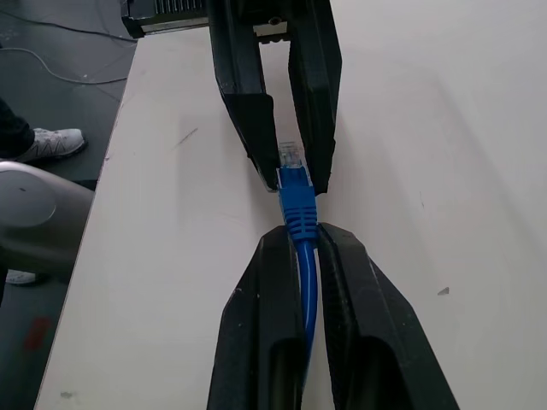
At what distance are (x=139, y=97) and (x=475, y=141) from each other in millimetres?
205

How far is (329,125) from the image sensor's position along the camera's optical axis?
4.20 inches

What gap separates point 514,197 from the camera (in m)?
0.180

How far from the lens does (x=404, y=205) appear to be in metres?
0.173

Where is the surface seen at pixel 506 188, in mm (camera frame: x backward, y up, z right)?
(-183, 10, 130)

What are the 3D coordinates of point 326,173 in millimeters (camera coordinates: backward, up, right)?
(-117, 11, 20)

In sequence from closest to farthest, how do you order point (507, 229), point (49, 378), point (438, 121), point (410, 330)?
point (410, 330) < point (49, 378) < point (507, 229) < point (438, 121)

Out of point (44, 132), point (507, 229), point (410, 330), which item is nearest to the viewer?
point (410, 330)

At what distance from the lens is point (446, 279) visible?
15.4 centimetres

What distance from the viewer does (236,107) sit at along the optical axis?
105 millimetres

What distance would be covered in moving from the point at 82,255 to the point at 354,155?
0.481 feet

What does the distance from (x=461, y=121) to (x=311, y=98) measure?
0.147m

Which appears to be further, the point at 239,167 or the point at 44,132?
the point at 44,132

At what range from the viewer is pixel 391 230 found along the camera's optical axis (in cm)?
16.6

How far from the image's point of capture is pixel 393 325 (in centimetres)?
6.2

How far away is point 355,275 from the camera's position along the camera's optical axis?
7.1 centimetres

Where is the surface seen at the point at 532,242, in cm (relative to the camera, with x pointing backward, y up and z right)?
(-16.7, -1.8, 13.2)

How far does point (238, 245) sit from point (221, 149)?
59mm

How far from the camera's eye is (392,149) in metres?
0.192

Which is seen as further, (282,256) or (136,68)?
(136,68)

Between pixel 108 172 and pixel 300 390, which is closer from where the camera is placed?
pixel 300 390

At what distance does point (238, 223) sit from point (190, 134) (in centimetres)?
6.4
